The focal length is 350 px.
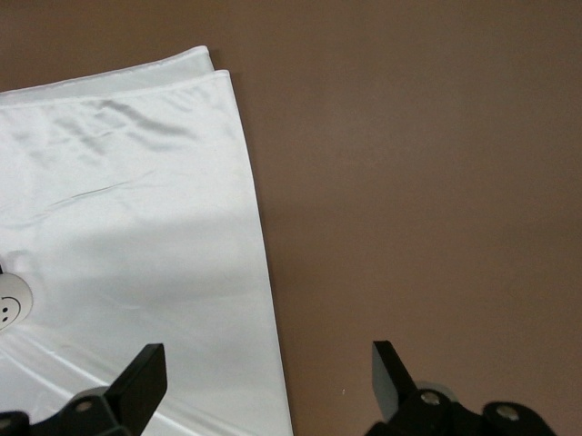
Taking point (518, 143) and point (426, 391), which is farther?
point (518, 143)

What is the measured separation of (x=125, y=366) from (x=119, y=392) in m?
0.554

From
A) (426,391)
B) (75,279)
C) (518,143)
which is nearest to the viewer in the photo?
(426,391)

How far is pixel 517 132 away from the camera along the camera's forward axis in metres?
0.512

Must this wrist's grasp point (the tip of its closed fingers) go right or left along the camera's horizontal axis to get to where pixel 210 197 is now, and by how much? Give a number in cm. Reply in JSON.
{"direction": "left", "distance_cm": 11.6}

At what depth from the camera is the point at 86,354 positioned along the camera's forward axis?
1.910 ft

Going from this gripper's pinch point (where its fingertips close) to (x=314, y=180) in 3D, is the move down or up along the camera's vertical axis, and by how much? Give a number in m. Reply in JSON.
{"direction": "up", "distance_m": 0.119}

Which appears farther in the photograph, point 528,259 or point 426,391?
point 528,259

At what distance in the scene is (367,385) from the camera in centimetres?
57.6

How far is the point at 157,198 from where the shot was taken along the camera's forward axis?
1.784 ft

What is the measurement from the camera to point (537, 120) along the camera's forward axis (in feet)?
1.671

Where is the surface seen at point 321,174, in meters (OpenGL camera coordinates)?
(0.043, 0.067, -0.532)

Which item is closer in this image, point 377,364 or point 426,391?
point 426,391

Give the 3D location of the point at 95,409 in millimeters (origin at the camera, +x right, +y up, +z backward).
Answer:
(-58, -56, -102)

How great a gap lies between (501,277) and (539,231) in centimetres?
9.0

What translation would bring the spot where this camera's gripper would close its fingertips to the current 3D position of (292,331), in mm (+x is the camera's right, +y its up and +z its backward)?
(10, -121, -403)

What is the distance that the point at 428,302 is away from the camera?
0.552 meters

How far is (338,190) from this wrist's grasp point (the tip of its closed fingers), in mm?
393

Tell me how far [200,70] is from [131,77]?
0.106 metres

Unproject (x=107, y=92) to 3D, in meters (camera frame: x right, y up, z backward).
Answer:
(-0.278, 0.191, -0.524)

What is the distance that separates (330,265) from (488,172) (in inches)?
10.84

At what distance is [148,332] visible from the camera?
0.574 meters

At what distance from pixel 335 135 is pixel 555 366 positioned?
0.509 metres

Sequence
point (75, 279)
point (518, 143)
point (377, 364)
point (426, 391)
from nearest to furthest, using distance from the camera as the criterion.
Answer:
point (426, 391)
point (377, 364)
point (518, 143)
point (75, 279)

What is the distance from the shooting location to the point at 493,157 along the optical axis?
0.519 m

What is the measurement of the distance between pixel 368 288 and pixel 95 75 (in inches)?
20.72

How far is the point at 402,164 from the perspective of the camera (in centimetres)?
52.5
